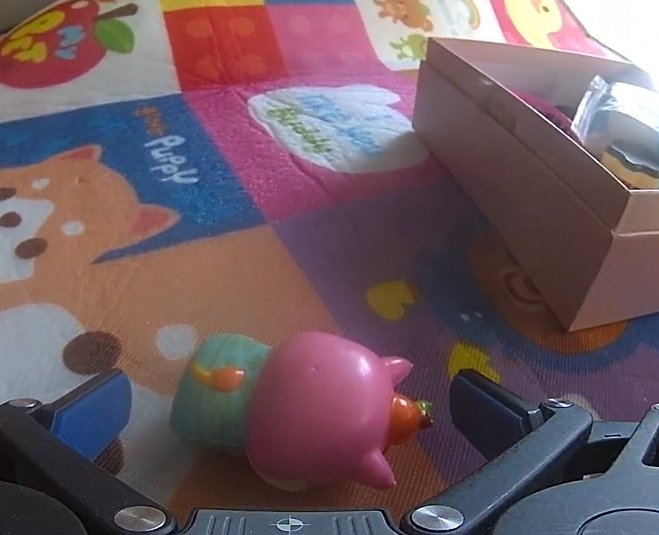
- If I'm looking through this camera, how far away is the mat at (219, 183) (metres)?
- About 0.269 metres.
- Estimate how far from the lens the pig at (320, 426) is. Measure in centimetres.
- About 11.7 centimetres.
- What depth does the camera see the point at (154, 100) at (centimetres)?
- About 35.7 centimetres.
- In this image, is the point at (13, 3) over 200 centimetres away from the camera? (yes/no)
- No.
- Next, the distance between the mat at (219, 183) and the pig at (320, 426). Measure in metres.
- About 0.183 metres.
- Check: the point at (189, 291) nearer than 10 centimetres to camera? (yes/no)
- No.
